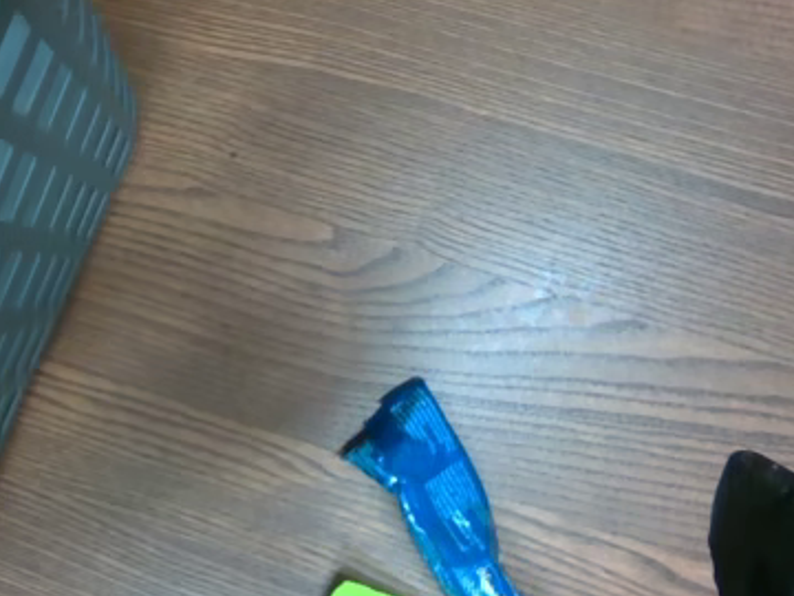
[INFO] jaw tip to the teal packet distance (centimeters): 29.8
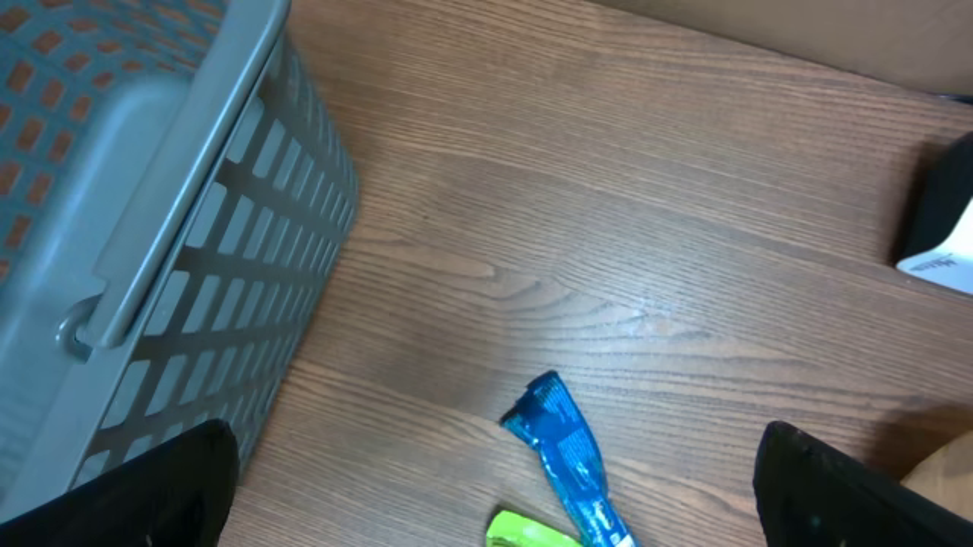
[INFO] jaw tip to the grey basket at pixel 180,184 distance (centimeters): 11.8
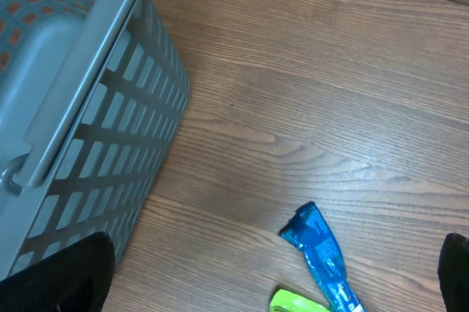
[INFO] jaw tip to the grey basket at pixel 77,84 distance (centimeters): 12.5
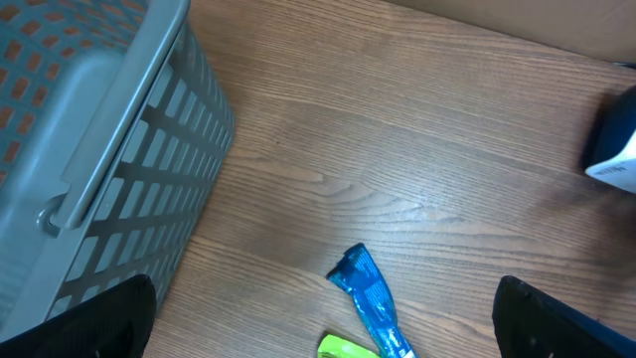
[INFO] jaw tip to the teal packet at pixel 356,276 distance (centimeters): 29.9
